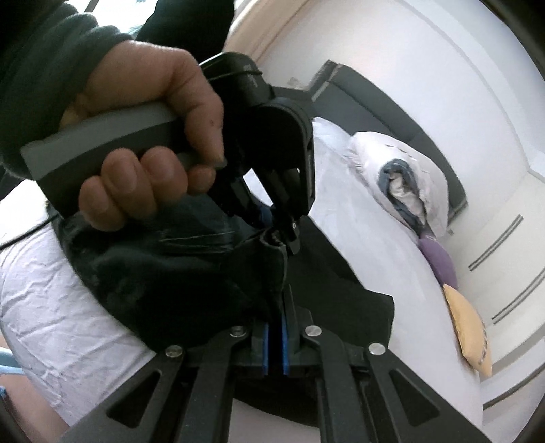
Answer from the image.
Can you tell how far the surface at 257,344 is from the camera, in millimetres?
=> 78 mm
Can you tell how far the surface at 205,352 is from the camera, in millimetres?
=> 68 mm
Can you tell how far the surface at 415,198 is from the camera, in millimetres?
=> 1028 mm
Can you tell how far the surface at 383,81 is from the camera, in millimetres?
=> 1389 mm
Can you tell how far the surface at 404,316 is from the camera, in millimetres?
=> 372 mm
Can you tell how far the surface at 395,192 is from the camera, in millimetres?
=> 1001 mm
